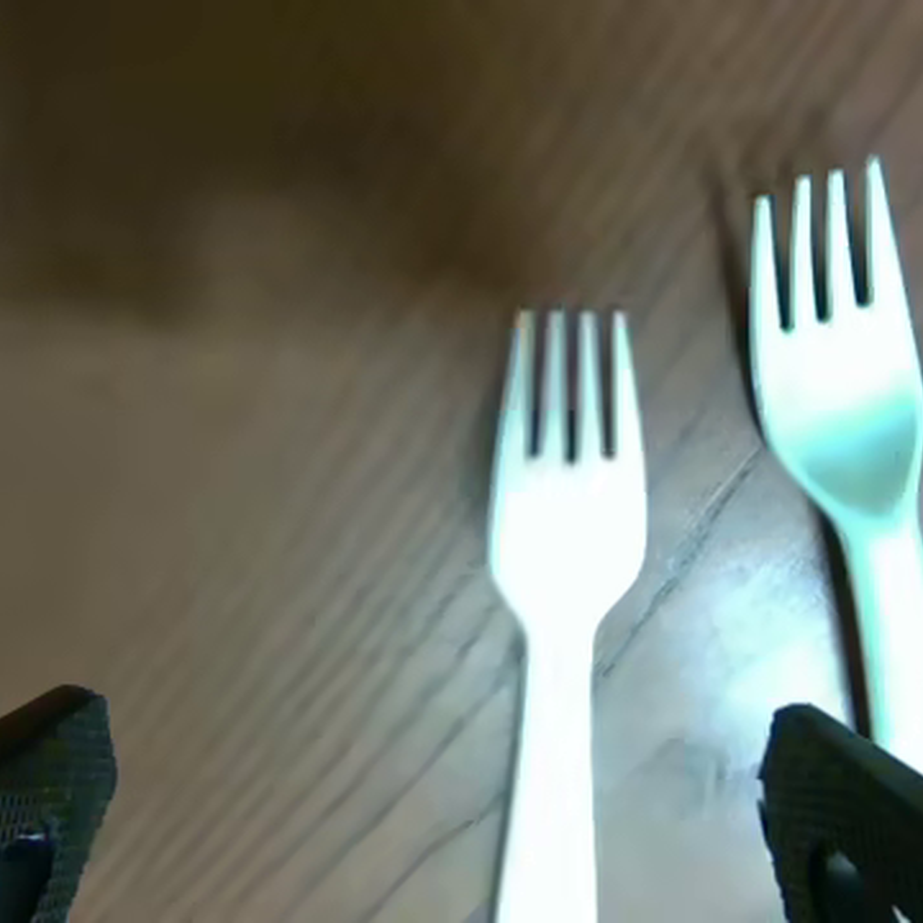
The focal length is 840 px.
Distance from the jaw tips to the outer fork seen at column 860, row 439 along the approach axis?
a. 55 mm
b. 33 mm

a. 55 mm

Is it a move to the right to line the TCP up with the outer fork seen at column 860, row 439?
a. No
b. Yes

b. Yes

